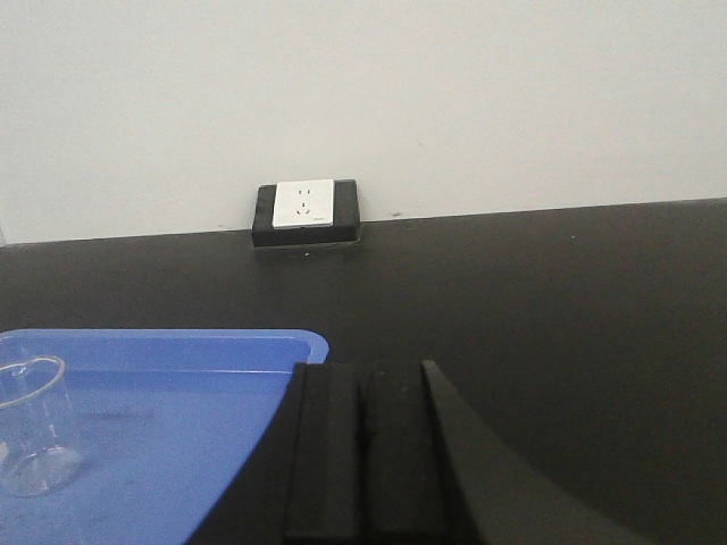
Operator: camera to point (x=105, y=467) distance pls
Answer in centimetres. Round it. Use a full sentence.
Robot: The camera sees point (x=105, y=467) at a depth of 38 cm.
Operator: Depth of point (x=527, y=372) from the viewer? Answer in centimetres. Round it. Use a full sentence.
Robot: The distance between the lens and point (x=527, y=372) is 45 cm.
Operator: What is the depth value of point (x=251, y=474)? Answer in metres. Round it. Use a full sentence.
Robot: In this image, the depth of point (x=251, y=474) is roughly 0.08 m.
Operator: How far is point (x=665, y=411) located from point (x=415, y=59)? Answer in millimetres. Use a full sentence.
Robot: As the crow flies, point (x=665, y=411) to point (x=415, y=59) is 566 mm.
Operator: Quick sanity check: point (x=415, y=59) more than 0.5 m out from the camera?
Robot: yes
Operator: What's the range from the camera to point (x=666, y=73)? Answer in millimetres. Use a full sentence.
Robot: In camera coordinates, point (x=666, y=73) has a depth of 780 mm.
